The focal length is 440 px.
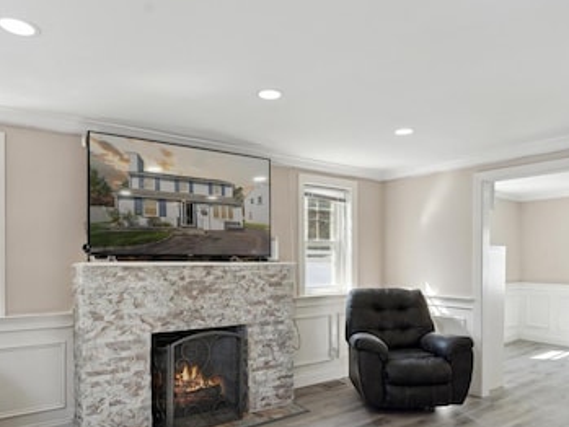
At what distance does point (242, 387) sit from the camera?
380 cm

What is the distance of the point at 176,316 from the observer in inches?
136

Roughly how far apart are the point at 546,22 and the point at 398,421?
10.0 ft

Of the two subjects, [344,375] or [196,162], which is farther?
[344,375]

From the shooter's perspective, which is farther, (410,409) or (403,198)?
(403,198)

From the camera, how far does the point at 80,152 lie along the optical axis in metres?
3.55

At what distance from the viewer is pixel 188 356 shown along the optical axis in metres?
3.54

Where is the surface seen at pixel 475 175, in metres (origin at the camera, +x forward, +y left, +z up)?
(4.61, -1.95, 0.37)

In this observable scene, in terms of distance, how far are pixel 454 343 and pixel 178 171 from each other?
2894 mm

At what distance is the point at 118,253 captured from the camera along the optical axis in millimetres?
3374

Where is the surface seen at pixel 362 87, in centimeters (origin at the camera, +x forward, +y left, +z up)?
(290, -49, 79)

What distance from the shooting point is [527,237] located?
7.42m

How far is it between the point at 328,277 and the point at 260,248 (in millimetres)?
1291

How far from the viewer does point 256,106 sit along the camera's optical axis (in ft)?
10.7

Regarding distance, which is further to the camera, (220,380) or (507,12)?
(220,380)

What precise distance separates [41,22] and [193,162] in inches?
72.2

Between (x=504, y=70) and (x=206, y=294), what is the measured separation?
2642mm

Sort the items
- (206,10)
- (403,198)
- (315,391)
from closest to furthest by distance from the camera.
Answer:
(206,10) < (315,391) < (403,198)

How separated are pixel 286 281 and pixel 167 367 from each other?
1.37 metres

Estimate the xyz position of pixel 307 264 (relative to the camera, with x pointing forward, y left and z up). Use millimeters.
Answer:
(4931, -249, -599)

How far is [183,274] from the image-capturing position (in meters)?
3.53

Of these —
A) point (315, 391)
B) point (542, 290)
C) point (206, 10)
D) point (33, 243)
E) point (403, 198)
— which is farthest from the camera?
point (542, 290)

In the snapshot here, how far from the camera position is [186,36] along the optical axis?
7.34 ft
